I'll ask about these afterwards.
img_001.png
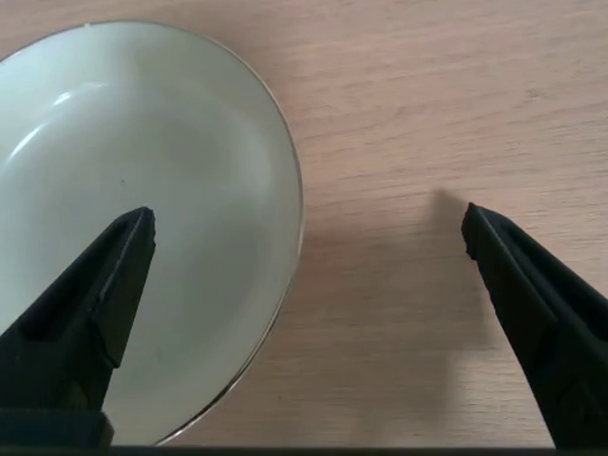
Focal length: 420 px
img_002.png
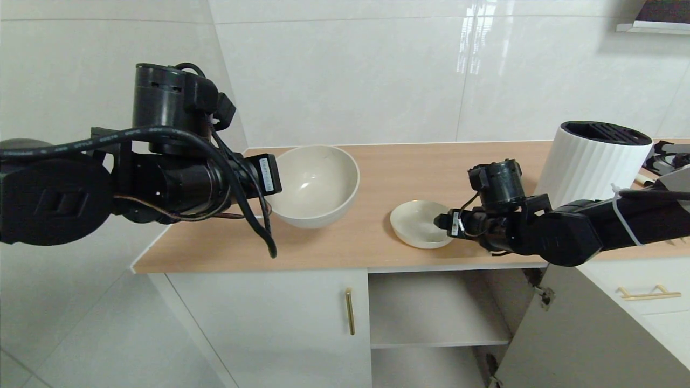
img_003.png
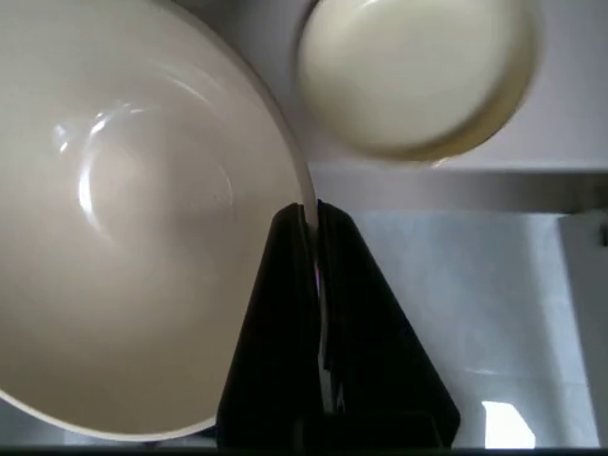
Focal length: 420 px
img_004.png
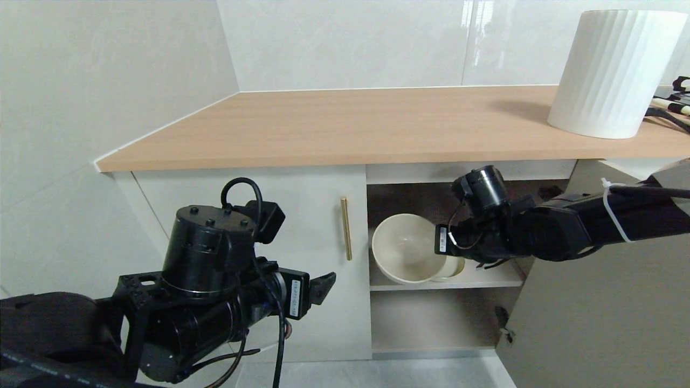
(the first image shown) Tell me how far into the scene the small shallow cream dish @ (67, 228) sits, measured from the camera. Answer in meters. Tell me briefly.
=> I'd estimate 0.161 m.
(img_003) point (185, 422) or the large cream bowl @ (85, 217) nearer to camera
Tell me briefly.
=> It's point (185, 422).
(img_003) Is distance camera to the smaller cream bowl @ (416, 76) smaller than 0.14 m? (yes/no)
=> No.
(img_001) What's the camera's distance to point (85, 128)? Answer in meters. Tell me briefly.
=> About 0.166 m.
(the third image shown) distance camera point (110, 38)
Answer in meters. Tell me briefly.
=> Around 0.139 m.
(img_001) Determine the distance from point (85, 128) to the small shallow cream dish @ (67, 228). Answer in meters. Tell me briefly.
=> Around 0.042 m.
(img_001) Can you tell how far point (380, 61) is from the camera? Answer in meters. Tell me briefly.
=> Approximately 0.161 m.
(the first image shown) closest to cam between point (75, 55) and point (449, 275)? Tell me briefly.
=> Point (449, 275) is closer to the camera.
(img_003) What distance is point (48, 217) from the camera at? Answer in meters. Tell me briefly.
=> Close to 0.176 m.
